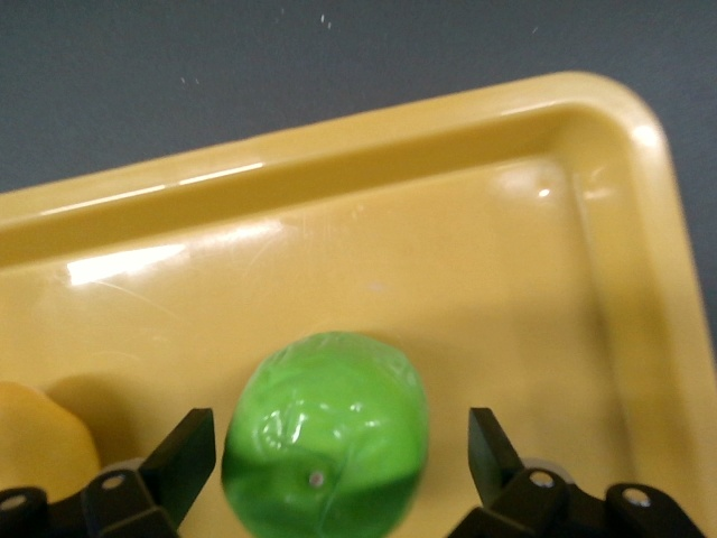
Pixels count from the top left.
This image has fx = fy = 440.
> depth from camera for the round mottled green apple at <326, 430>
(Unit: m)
~0.125 metres
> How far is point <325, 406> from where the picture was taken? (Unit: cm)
~12.7 centimetres
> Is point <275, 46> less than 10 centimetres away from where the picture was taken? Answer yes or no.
no
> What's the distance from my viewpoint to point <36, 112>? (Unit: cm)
~20.1 centimetres
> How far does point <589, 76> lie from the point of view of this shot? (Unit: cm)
~16.4 centimetres
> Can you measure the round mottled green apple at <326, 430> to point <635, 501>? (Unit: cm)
~7.7 centimetres
